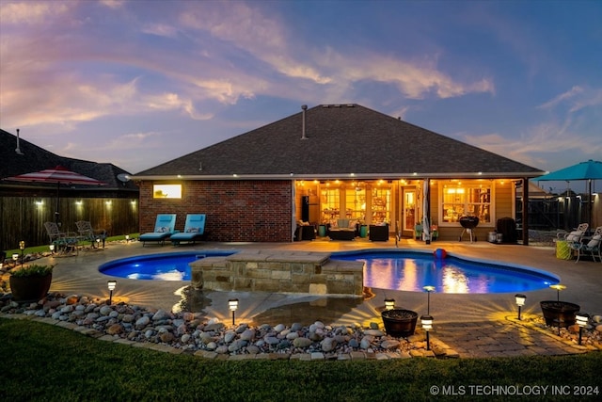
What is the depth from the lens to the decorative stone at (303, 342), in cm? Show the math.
Opposite edges: (292, 342), (312, 342)
Physical size across the view: about 22.6 cm
Size in pixels = 312 - 292 = 20 px
Focal length: about 360 px
Depth = focal length * physical size / size in pixels = 360 * 22.6 / 20 = 406.8 cm
